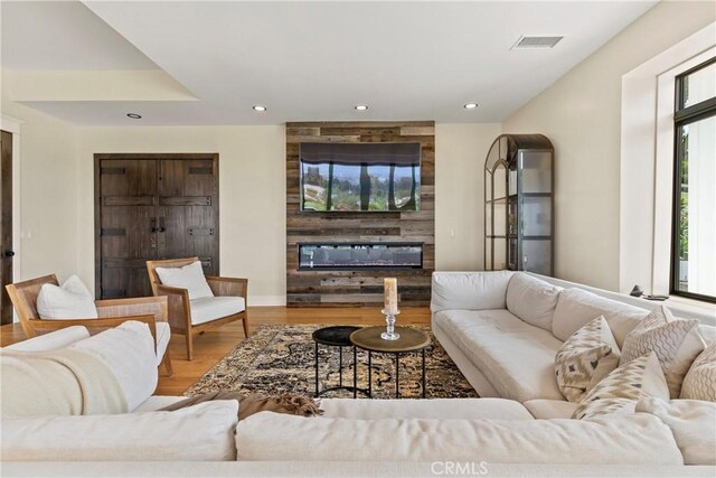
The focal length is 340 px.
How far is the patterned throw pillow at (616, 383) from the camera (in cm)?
115.8
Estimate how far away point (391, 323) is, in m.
2.17
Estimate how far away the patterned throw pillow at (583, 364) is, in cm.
156.0
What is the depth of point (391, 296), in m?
2.17
